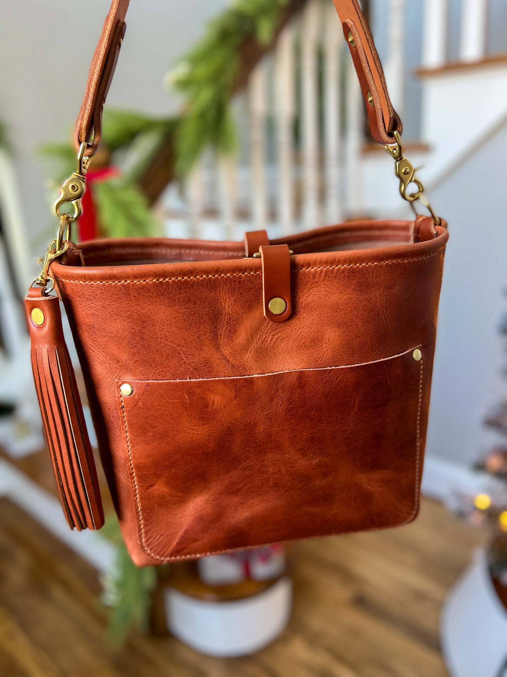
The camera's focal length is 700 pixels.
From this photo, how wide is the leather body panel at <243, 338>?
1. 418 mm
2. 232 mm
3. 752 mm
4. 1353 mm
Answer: 2
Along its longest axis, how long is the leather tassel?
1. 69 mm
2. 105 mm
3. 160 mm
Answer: 3
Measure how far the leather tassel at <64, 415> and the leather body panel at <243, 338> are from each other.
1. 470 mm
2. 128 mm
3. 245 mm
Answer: 2
